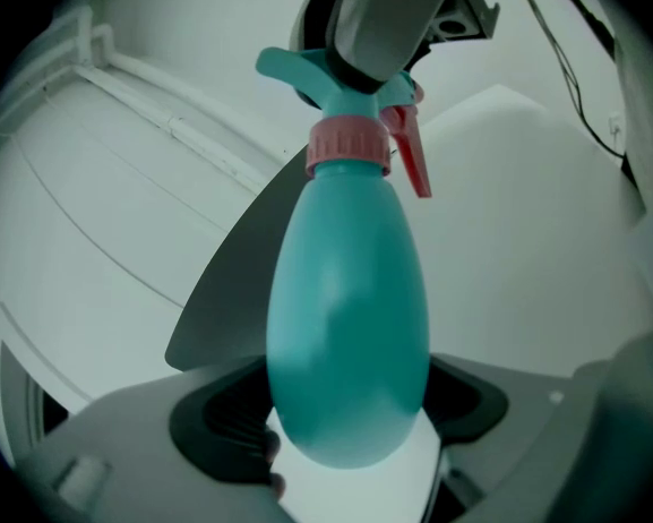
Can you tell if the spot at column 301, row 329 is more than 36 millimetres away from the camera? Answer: yes
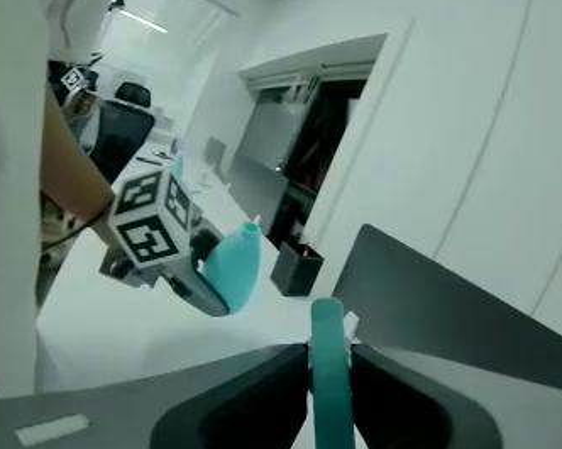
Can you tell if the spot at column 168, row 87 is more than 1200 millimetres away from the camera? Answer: yes
